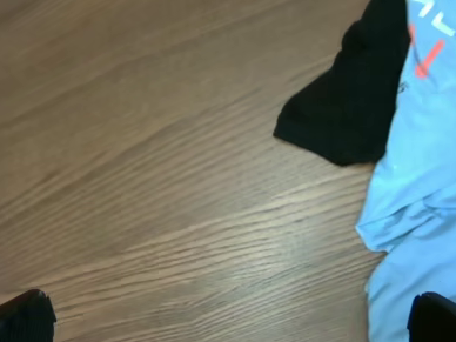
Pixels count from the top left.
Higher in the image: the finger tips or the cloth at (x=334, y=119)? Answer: the cloth at (x=334, y=119)
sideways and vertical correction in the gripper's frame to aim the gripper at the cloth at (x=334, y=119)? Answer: right: 10.0cm and down: 3.7cm
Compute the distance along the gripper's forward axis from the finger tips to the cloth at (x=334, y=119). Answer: 29.2cm
